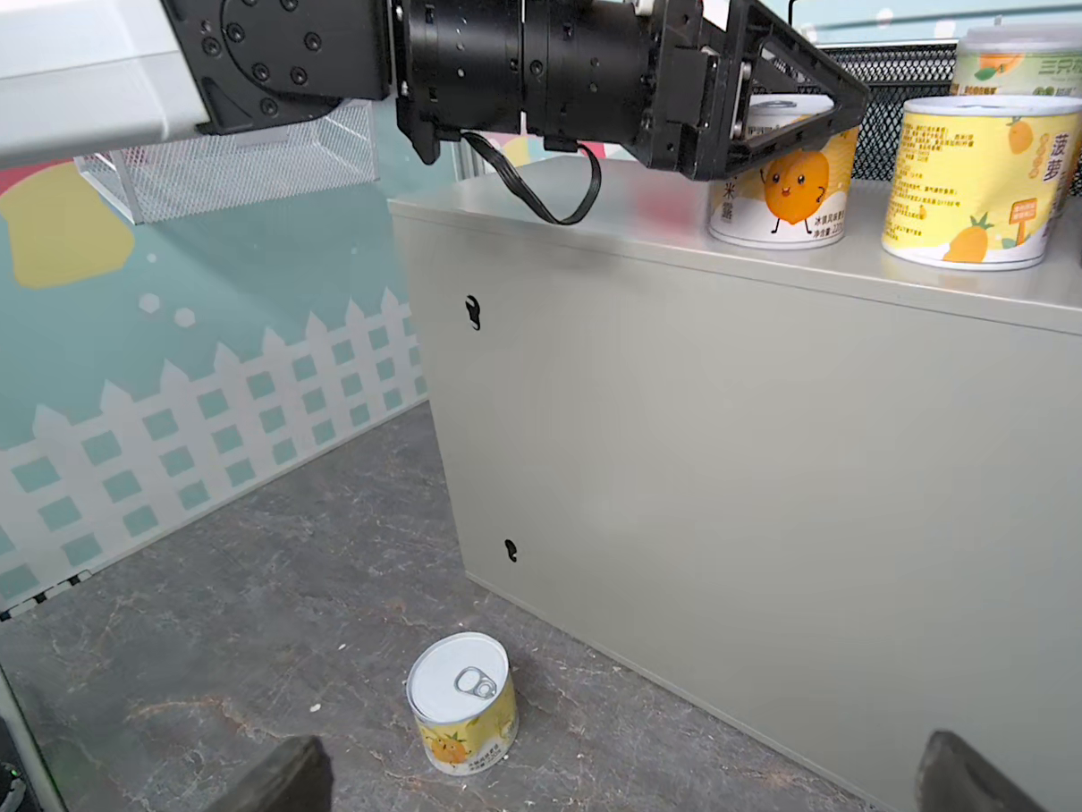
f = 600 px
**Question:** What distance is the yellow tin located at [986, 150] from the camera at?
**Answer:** 0.256 m

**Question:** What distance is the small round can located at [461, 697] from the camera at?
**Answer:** 0.440 m

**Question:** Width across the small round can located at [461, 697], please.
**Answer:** 0.069 m

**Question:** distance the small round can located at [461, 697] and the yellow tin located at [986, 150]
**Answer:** 0.441 m

